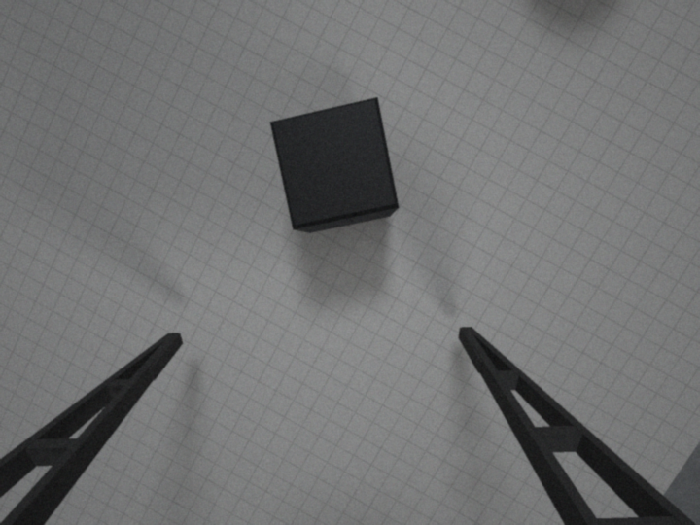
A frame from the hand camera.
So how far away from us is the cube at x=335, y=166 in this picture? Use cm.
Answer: 9 cm
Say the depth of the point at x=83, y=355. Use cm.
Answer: 13 cm
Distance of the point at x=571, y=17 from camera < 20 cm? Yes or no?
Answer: yes
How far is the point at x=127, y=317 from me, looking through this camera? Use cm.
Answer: 13 cm
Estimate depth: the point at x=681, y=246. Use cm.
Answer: 12 cm
